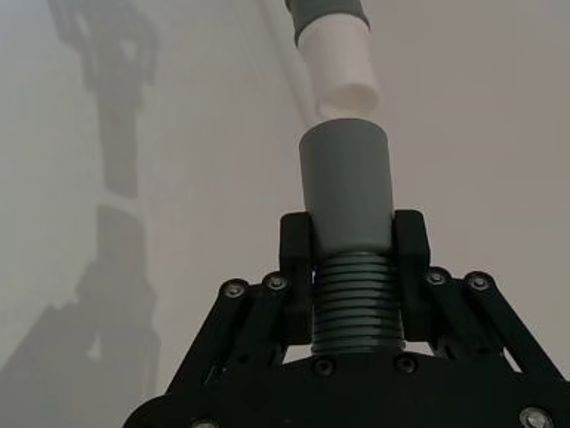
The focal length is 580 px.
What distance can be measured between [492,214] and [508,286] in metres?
0.072

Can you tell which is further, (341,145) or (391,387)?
(341,145)

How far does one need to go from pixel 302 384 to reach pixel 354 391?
0.036ft

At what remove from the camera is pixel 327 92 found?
18.5 centimetres

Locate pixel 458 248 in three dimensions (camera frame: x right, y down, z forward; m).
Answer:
(0.174, 0.034, 0.579)

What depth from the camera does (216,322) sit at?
0.148 m

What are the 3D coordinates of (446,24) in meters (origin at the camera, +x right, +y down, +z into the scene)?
(0.181, -0.213, 0.626)

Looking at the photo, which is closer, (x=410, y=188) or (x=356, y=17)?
(x=356, y=17)

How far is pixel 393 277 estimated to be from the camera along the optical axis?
159 millimetres

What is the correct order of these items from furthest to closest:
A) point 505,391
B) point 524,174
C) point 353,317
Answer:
point 524,174
point 353,317
point 505,391

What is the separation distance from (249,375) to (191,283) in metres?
0.214

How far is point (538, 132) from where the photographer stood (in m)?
0.562

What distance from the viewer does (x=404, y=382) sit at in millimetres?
117

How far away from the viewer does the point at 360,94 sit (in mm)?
185

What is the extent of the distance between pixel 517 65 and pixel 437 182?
0.150m

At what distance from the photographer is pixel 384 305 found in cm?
15.6

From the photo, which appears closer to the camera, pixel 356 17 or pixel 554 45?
pixel 356 17

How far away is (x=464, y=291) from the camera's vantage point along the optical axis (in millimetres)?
145

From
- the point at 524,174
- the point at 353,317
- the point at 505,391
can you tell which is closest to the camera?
the point at 505,391

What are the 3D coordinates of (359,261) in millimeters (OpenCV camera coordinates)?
(20, 13, 161)

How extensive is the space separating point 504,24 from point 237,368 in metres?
0.576

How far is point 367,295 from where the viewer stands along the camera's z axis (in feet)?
0.515
